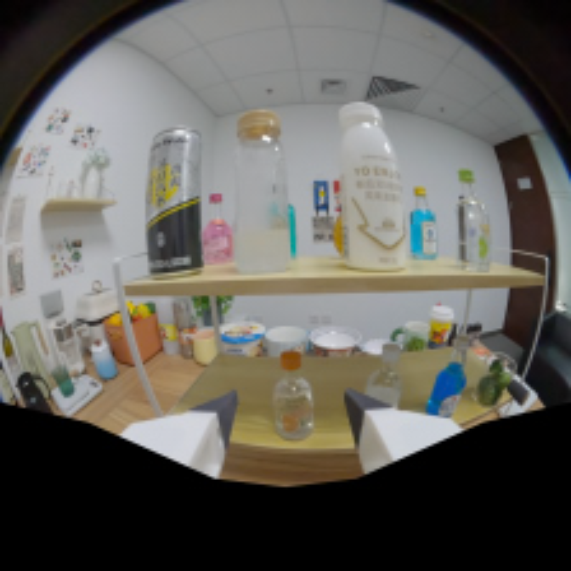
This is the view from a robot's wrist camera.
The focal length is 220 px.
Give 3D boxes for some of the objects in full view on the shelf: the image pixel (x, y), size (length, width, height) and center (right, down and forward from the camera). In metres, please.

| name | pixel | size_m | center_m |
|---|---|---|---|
| clear glass bottle | [291, 393] | [0.033, 0.028, 0.096] | [0.007, 0.111, 0.185] |

